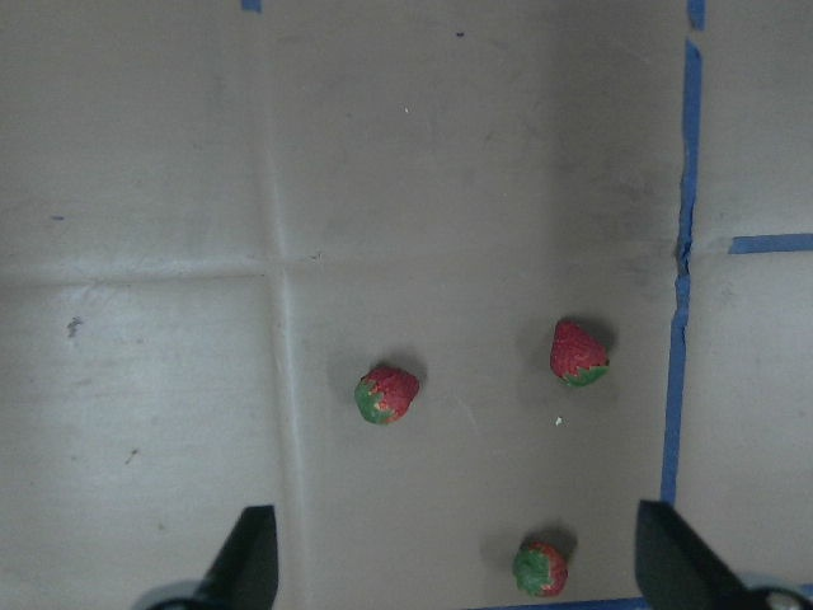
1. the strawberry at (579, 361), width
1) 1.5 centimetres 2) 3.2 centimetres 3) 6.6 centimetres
2
